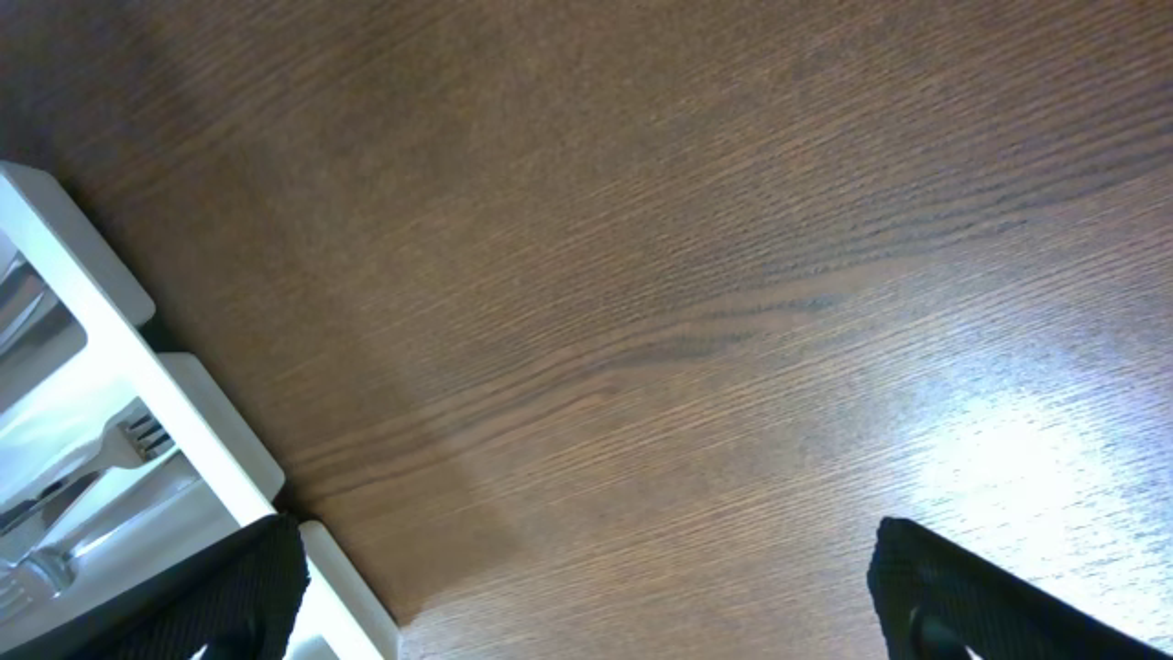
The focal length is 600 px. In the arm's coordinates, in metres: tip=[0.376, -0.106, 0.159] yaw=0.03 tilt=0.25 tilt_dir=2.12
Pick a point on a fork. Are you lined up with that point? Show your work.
Fork: at (43, 576)
Where the gripper would land: (632, 327)
Offset right in the image ≈ -0.325 m
Offset up in the image ≈ -0.152 m
Image right, in the arm's axes = (cos(yaw), sin(yaw)) = (cos(0.03), sin(0.03)) = (1.000, 0.030)
Image up, in the arm's axes = (-sin(yaw), cos(yaw)) = (-0.030, 1.000)
Move = offset right × image right + offset up × image up = -0.325 × (1.000, 0.030) + (-0.152) × (-0.030, 1.000) = (-0.320, -0.162) m
New position = tip + move = (0.376, -0.106) + (-0.320, -0.162) = (0.056, -0.268) m
Distance to move = √((-0.320)² + (-0.162)²) = 0.359 m
Lined up (within 0.02 m)? 0.359 ≥ 0.02, so no
